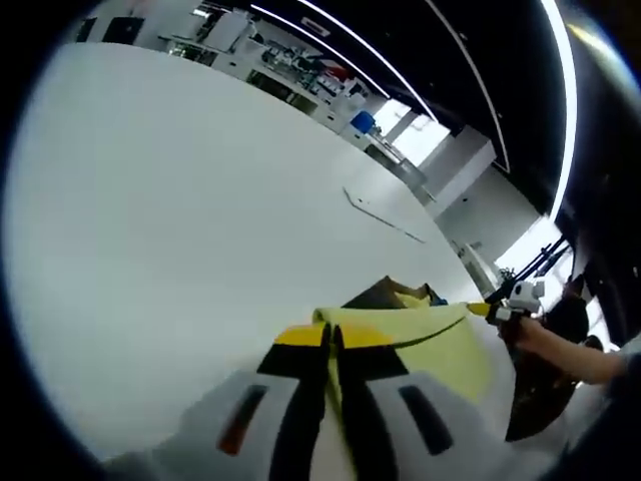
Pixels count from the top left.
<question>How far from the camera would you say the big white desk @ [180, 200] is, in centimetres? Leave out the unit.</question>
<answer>13.9</answer>
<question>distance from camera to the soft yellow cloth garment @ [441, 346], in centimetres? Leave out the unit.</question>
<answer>21.1</answer>
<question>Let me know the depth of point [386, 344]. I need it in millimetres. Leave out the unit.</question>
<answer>88</answer>
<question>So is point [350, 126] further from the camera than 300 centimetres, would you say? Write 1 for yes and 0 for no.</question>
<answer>0</answer>
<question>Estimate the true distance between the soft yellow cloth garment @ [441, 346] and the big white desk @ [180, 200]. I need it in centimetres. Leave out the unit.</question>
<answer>31.7</answer>
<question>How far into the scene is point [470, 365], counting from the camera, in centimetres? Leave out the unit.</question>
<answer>22.9</answer>
